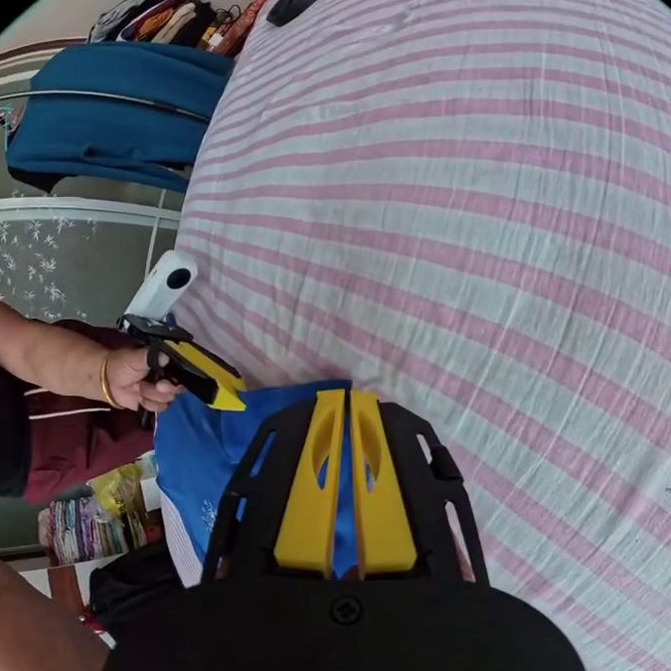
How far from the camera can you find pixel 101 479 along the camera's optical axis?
1.88 m

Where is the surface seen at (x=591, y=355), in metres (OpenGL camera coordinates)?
(0.152, -0.003, -0.124)

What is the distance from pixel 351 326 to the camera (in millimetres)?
267

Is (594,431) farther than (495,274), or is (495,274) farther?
(495,274)

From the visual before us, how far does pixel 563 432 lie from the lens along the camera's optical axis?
5.11 inches

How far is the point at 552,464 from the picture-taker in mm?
130

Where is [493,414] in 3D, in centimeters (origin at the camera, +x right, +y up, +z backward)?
(10.9, -5.0, -16.7)

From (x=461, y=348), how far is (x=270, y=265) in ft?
0.90

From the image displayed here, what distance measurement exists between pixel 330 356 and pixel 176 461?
68.0 centimetres

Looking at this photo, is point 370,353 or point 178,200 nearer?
point 370,353

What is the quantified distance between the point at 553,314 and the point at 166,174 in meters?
1.30

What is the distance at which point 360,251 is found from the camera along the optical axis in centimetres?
26.3

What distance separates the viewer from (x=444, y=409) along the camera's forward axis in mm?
194

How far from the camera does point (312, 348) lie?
0.30 m

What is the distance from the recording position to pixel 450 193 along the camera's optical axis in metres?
0.20

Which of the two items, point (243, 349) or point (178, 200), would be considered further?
point (178, 200)

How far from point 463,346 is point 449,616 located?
7.00 inches

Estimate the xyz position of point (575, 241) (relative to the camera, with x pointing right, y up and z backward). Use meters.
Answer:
(0.148, 0.068, -0.134)

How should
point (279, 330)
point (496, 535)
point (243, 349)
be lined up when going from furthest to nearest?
point (243, 349)
point (279, 330)
point (496, 535)

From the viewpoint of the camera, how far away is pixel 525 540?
12.9 cm

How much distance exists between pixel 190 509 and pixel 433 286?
801mm

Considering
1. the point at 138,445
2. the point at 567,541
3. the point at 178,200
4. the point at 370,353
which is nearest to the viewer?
the point at 567,541

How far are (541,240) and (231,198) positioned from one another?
0.51 m
